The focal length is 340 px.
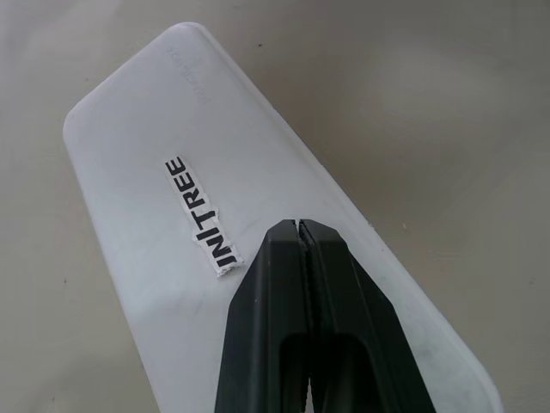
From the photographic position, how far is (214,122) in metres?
0.120

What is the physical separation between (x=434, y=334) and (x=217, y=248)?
0.063 meters

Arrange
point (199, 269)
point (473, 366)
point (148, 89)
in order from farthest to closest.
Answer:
point (148, 89), point (199, 269), point (473, 366)

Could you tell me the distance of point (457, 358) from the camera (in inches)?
3.13

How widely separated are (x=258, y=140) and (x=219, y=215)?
0.028 meters

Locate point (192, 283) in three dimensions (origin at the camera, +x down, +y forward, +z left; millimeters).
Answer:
(23, 102, 24)

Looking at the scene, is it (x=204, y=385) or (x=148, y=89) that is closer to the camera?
(x=204, y=385)

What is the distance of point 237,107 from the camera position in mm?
120

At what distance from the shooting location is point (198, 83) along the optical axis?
0.421 ft

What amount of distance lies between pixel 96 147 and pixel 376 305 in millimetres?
128

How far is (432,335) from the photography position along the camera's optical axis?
0.271 ft

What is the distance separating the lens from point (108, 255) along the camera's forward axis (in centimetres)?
12.3

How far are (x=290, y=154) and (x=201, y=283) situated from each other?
0.048 metres

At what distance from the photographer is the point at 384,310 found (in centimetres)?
6.4

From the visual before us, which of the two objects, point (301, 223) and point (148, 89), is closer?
point (301, 223)

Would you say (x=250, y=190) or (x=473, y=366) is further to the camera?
(x=250, y=190)

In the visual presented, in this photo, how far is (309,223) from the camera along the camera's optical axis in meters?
0.086

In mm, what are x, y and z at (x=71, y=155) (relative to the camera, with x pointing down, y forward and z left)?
(-23, 148, 88)

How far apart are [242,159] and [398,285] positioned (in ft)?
0.198

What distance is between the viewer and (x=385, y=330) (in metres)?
0.061

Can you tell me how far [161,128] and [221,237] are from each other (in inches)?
2.04

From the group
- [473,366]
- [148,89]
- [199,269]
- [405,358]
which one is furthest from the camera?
[148,89]

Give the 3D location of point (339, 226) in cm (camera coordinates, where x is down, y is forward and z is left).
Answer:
(0.5, 9.5, -1.8)
